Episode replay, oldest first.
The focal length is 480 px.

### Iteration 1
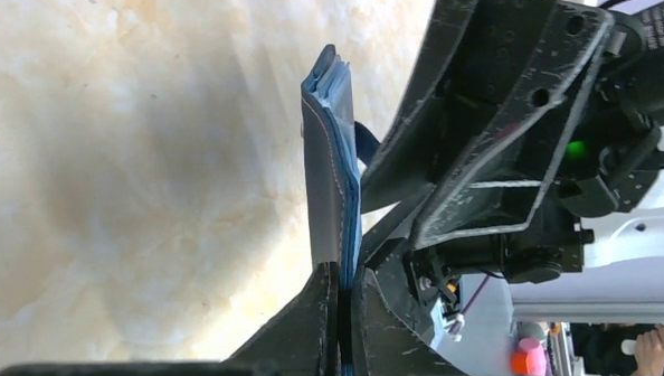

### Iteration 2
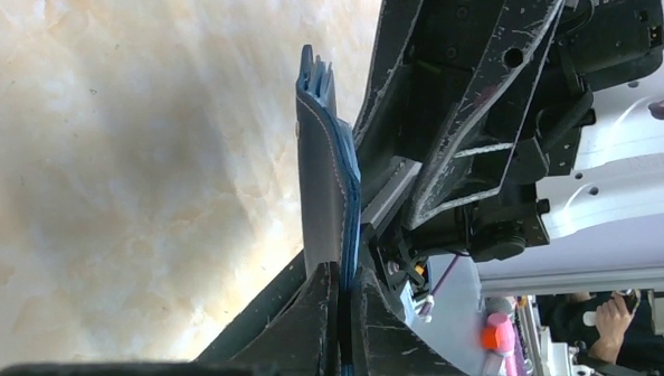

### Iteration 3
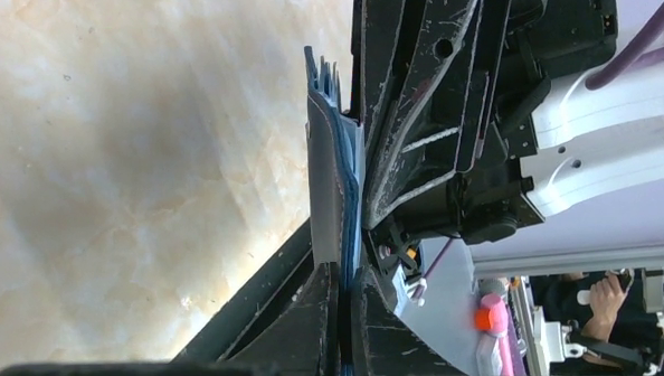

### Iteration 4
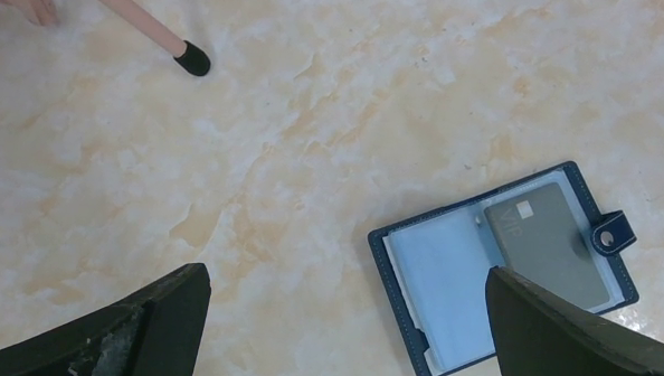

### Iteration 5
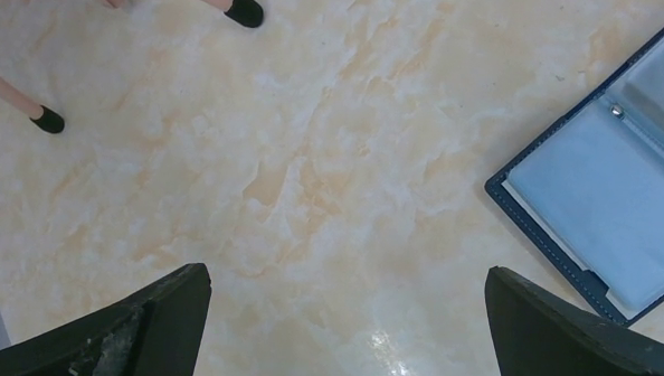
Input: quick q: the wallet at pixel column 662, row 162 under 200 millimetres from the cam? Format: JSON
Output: {"value": false}
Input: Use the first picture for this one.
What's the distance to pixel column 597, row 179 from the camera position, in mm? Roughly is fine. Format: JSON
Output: {"value_mm": 307}
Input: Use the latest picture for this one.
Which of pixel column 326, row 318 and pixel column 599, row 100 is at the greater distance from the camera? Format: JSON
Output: {"value": "pixel column 326, row 318"}
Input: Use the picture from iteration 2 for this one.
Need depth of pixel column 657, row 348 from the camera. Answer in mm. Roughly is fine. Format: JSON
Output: {"value_mm": 1120}
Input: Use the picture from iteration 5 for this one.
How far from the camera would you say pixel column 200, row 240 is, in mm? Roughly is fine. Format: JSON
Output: {"value_mm": 376}
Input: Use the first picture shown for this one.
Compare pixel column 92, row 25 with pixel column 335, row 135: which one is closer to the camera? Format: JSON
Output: {"value": "pixel column 335, row 135"}
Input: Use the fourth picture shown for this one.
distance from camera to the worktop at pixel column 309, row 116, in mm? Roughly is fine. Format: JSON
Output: {"value_mm": 369}
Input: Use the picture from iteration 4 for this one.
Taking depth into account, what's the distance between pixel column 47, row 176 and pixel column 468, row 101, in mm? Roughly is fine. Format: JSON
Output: {"value_mm": 331}
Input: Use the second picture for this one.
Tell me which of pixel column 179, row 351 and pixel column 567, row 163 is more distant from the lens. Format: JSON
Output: {"value": "pixel column 567, row 163"}
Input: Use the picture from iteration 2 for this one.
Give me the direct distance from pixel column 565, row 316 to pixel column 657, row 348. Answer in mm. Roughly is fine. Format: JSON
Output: {"value_mm": 328}
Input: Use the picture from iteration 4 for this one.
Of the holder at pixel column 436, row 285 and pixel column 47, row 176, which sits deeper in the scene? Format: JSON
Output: {"value": "pixel column 47, row 176"}
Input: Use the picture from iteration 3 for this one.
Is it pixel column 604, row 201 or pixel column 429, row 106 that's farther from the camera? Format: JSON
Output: {"value": "pixel column 604, row 201"}
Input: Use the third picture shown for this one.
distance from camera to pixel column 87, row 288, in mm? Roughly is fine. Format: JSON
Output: {"value_mm": 196}
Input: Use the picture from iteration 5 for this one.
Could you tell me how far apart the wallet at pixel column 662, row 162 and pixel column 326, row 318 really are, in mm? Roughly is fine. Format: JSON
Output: {"value_mm": 215}
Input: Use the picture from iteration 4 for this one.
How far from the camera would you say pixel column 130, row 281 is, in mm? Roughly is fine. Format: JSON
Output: {"value_mm": 359}
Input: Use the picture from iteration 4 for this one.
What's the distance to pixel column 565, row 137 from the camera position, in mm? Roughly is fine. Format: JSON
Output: {"value_mm": 341}
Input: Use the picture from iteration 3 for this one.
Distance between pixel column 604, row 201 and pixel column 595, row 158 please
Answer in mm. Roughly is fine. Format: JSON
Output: {"value_mm": 394}
